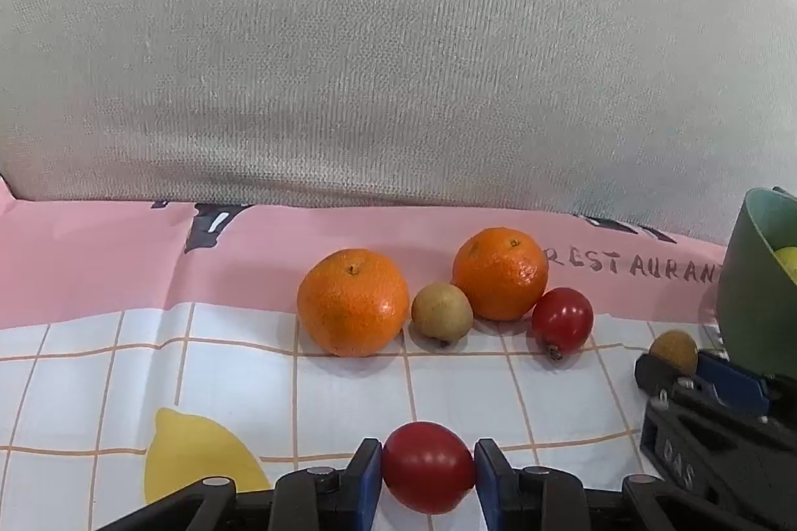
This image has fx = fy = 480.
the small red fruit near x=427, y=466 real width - 2.9 centimetres
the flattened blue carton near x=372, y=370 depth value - Not in this picture
